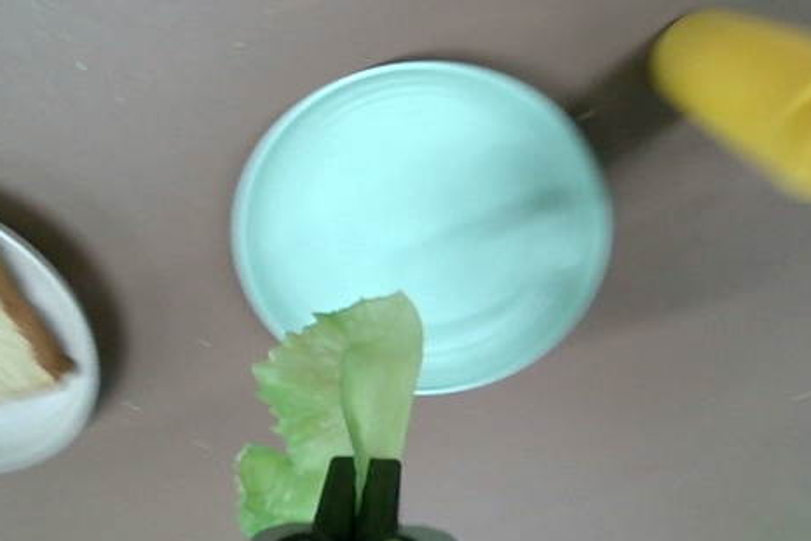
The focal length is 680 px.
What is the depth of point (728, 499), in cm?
49.6
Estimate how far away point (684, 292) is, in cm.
41.1
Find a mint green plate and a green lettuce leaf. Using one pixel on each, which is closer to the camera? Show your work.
Mint green plate: pixel (440, 182), depth ≈ 36.9 cm
Green lettuce leaf: pixel (363, 409), depth ≈ 16.1 cm
Comparison: 16.1 < 36.9
Closer: green lettuce leaf
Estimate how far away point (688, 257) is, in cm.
40.0
